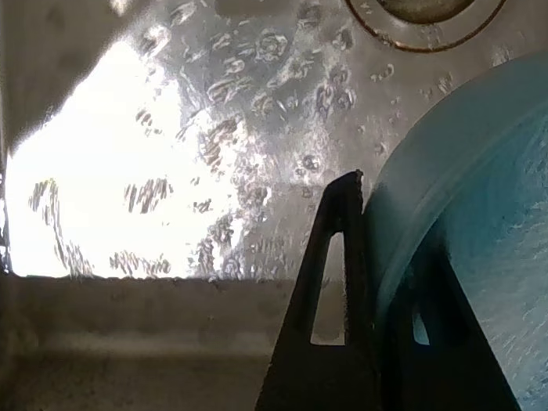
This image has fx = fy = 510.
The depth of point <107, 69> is 11 inches.
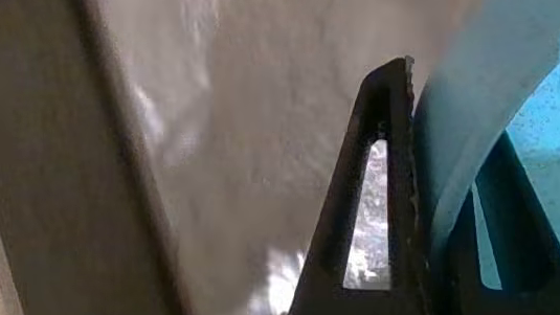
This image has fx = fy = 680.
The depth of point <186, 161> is 17 inches.
